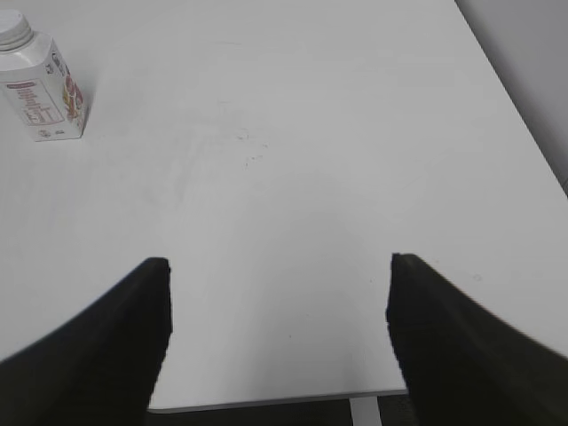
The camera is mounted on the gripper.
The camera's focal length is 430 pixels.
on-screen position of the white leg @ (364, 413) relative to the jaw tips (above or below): below
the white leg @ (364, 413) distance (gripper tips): 25 cm
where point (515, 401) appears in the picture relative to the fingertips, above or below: below
